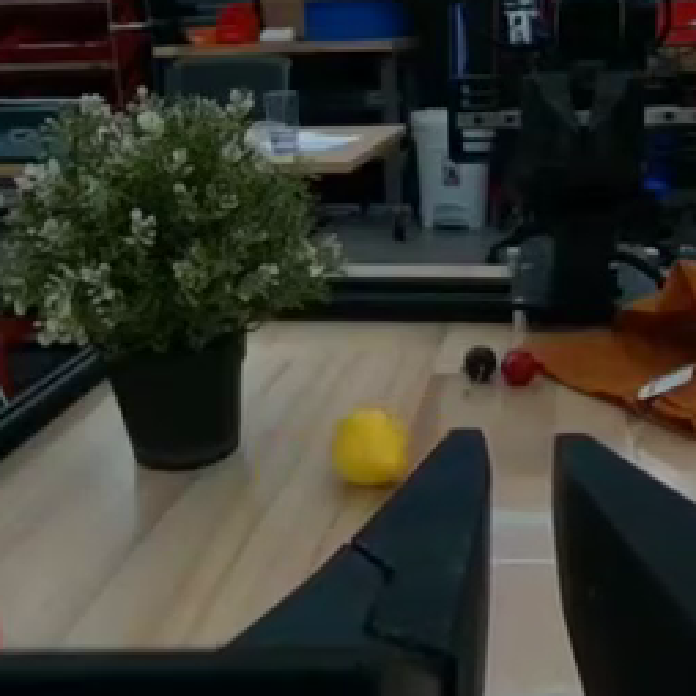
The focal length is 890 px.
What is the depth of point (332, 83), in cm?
516.6
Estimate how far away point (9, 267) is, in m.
0.467
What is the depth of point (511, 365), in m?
0.644
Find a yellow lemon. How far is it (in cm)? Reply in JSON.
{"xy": [371, 442], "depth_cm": 49.4}
